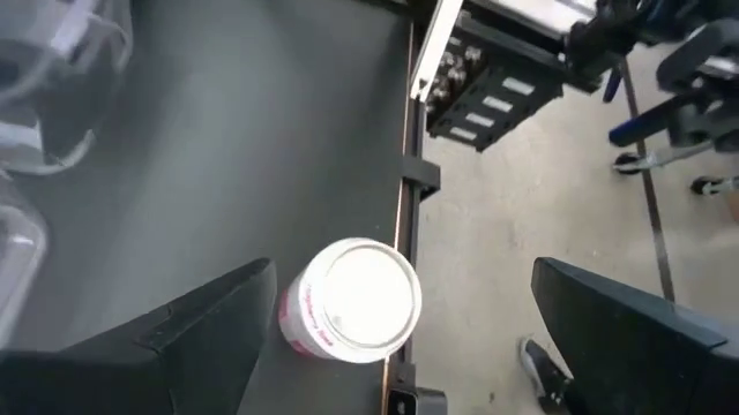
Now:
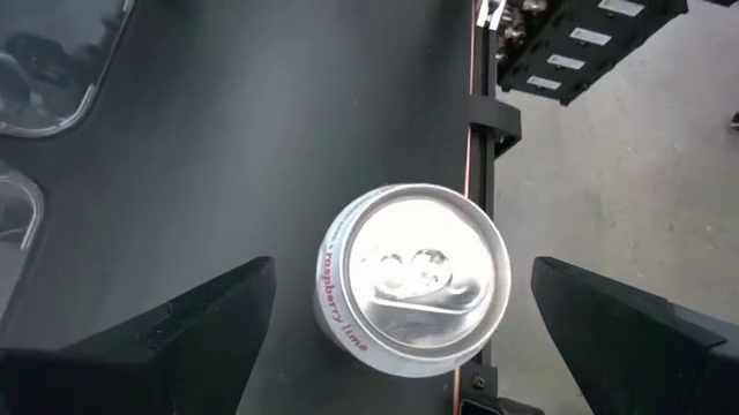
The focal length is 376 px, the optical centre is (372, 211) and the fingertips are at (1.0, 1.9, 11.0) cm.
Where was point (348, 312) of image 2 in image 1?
[322, 322]
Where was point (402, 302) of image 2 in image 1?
[357, 315]
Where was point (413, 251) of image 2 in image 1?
[365, 288]
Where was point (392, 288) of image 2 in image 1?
[350, 306]
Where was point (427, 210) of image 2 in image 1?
[374, 258]
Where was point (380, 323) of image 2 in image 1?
[342, 328]
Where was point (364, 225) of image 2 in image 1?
[333, 266]
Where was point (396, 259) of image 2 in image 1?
[353, 290]
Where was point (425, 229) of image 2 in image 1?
[372, 272]
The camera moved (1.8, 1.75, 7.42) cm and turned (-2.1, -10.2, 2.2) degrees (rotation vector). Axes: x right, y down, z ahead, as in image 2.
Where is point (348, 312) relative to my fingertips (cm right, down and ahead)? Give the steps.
Same point in image 1: (322, 322)
Lens distortion: small
With the camera's turn undone = (322, 322) rotated by (2.1, 10.2, -2.2) degrees = (393, 307)
Disparity in x = 393 − 348 = 45 px
Pixels from centre = 393 − 372 = 21 px
Depth = (focal length × move right − pixels from centre × move ahead) ÷ disparity = (376 × 1.8 − 21 × 7.42) ÷ 45 = (676.8 − 155.82) ÷ 45 = 520.98 ÷ 45 = 11.6 cm
Right of the camera = (x − centre x) × depth ÷ focal length = (348 − 372) × 11.6 ÷ 376 = -0.7 cm
Down from the camera = (y − centre y) × depth ÷ focal length = (312 − 211) × 11.6 ÷ 376 = 3.1 cm
Offset = (right, down, depth) − fingertips = (-0.7, 3.1, 11.6) − (1.0, 1.9, 11.0) = (-1.7, 1.2, 0.6) cm
Between the fingers? maybe
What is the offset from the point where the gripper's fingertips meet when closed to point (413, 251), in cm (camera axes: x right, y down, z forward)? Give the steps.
Same point in image 1: (365, 288)
Lens distortion: small, but the point shifts too little to triangulate reliably
Depth ≈ 11.6 cm
Right of the camera = (x − centre x) × depth ÷ focal length = (413 − 372) × 11.6 ÷ 376 = 1.3 cm
Down from the camera = (y − centre y) × depth ÷ focal length = (251 − 211) × 11.6 ÷ 376 = 1.2 cm
Offset = (right, down, depth) − fingertips = (1.3, 1.2, 11.6) − (1.0, 1.9, 11.0) = (0.3, -0.7, 0.6) cm
Between the fingers? maybe
